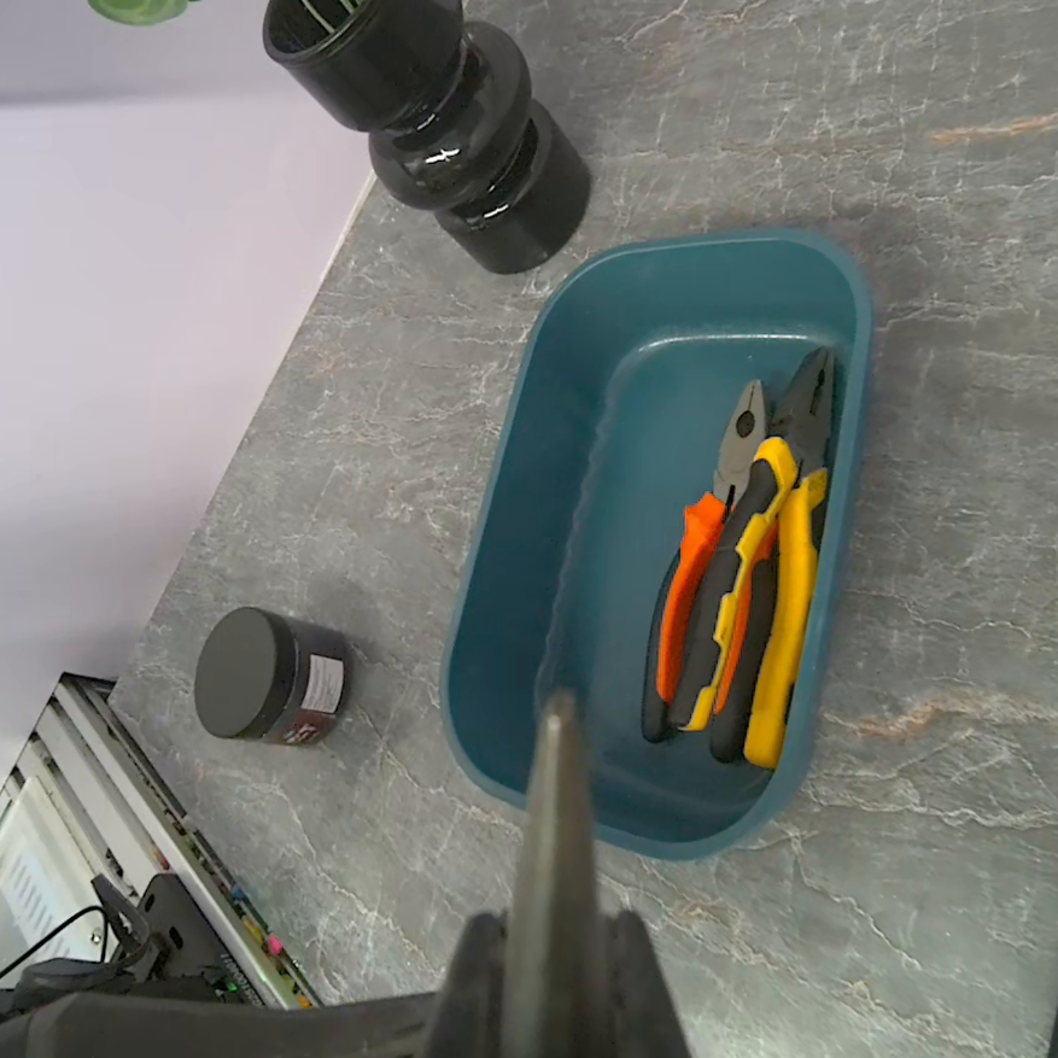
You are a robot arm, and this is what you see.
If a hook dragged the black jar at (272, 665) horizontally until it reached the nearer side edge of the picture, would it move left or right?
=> Left
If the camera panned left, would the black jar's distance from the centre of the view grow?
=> No
